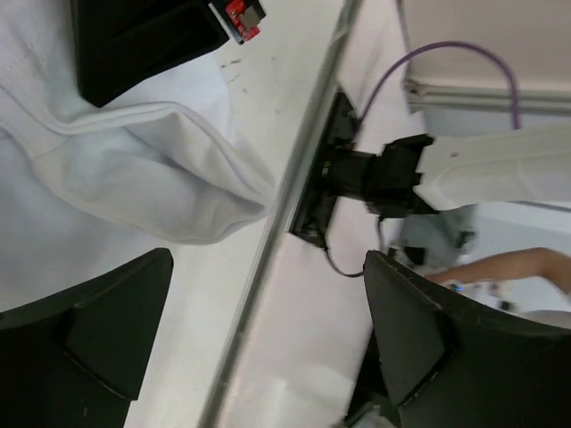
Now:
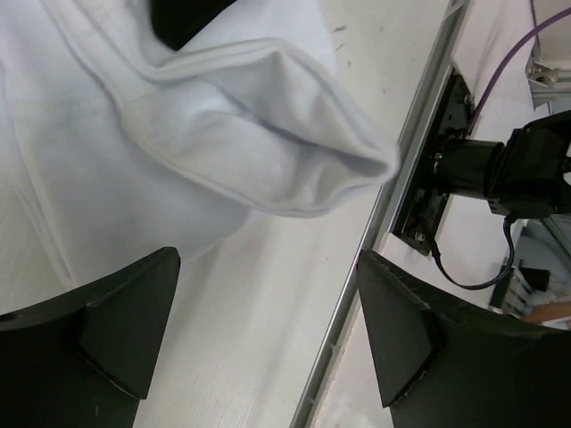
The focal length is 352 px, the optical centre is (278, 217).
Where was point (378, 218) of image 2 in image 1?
[278, 218]
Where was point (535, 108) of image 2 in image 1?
[412, 114]
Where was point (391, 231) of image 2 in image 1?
[288, 230]
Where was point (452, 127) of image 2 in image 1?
[340, 137]
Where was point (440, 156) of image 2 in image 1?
[329, 164]
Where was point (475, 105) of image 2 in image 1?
[358, 117]
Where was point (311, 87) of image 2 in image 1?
[204, 141]
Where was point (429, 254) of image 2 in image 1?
[322, 248]
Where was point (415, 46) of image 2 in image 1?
[304, 71]
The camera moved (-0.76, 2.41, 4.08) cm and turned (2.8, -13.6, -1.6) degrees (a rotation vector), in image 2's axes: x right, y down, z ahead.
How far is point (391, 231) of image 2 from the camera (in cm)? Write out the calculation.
In image 1: (288, 230)
Lens distortion: small
With the camera's turn undone = (288, 230) rotated by (-2.8, 13.6, 1.6) degrees = (373, 250)
Shift in y = 250 - 231 = 19 px
Pixels from centre = 250 - 217 = 33 px
Depth = (focal length · move down - pixels from centre · move ahead) / shift = (352 · 2.41 - 33 · 4.08) / 19 = (848.32 - 134.64) / 19 = 713.68 / 19 = 37.6 cm
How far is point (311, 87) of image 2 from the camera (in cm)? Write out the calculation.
In image 1: (204, 141)
Lens distortion: small
With the camera's turn undone = (204, 141) rotated by (-2.8, 13.6, 1.6) degrees = (291, 159)
Shift in y = 159 - 87 = 72 px
Pixels from centre = 159 - 217 = -58 px
Depth = (focal length · move down - pixels from centre · move ahead) / shift = (352 · 2.41 - (-58) · 4.08) / 72 = (848.32 - (-236.64)) / 72 = 1084.96 / 72 = 15.1 cm
